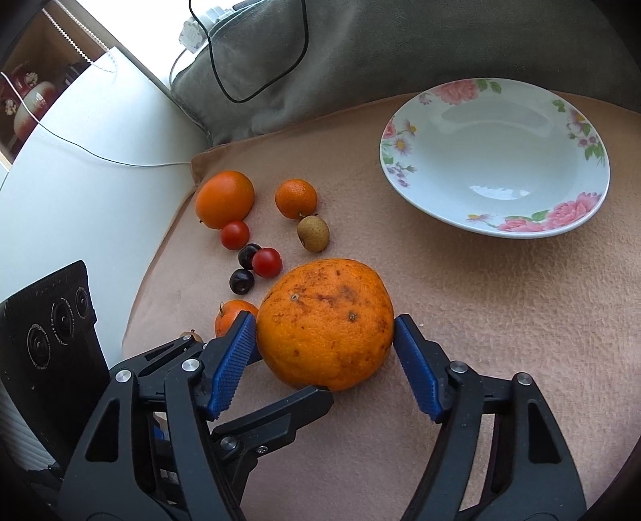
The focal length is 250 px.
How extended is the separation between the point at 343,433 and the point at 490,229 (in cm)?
13.3

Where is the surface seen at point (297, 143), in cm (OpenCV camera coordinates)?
(-3.3, -14.8, 30.7)

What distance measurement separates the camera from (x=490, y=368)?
0.092 meters

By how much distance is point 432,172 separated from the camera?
15.9cm

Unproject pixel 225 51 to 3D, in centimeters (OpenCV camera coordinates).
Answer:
(-12.2, -25.7, 21.6)

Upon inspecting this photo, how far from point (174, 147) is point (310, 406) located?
1.649ft

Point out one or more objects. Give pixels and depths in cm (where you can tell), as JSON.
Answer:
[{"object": "peach blanket", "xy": [501, 320], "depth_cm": 10.0}, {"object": "flowered plate", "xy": [592, 200]}]

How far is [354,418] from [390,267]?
0.314ft

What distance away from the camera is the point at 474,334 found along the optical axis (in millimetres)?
105

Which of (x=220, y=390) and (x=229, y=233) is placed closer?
(x=220, y=390)

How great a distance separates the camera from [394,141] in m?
0.174

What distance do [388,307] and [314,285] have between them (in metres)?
0.036

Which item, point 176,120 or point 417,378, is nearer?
point 417,378

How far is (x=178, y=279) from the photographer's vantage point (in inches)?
11.94

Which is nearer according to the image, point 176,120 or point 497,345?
point 497,345

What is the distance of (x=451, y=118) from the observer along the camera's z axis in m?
0.171

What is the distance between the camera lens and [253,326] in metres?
0.113

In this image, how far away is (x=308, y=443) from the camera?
0.115m
